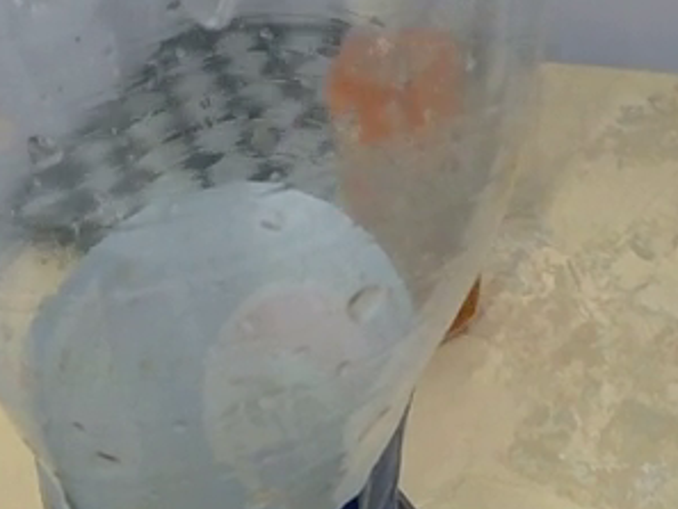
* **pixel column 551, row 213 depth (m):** 0.599
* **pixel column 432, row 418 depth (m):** 0.484
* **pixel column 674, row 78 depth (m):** 0.692
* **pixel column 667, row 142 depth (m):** 0.634
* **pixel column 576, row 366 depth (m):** 0.496
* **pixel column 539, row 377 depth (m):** 0.494
